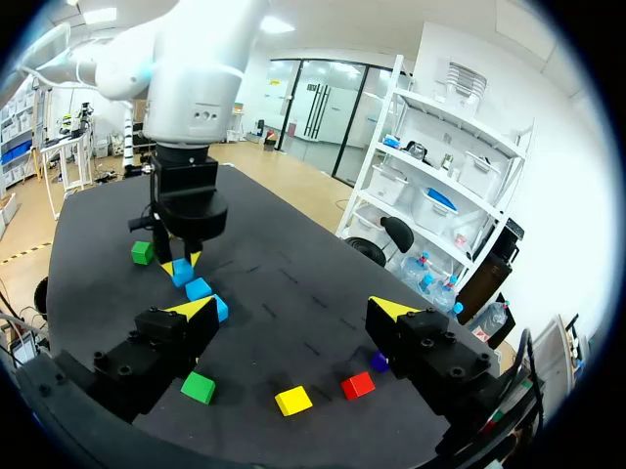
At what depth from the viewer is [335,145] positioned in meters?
3.355

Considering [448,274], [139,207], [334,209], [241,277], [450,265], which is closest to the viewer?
[241,277]

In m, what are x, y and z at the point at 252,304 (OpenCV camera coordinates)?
(-0.074, 0.122, 0.308)

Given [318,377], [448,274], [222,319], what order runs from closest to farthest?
1. [318,377]
2. [222,319]
3. [448,274]

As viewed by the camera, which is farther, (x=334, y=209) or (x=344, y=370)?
(x=334, y=209)

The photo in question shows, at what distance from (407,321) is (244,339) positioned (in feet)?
0.818

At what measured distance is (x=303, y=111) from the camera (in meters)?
3.509

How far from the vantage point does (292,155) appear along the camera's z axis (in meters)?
4.004

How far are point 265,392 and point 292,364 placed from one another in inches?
2.27

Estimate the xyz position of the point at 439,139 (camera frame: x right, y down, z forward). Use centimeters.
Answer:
(122.0, -77.2, 137.4)

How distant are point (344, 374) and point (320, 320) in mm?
102

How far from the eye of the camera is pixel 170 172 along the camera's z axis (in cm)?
16.7

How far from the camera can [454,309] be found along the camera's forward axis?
2.733 feet

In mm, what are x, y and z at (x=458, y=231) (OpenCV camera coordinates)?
(1376, 30, 1406)

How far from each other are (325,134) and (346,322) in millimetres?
3618

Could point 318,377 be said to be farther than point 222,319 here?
No

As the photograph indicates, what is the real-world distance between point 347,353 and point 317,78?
407.8cm

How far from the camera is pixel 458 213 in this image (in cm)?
138.8

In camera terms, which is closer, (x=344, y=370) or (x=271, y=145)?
(x=344, y=370)

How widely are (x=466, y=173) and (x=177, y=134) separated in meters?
1.519

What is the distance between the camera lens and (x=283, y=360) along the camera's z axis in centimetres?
24.1

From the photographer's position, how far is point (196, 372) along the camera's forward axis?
187 mm

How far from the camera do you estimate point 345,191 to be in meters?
3.158
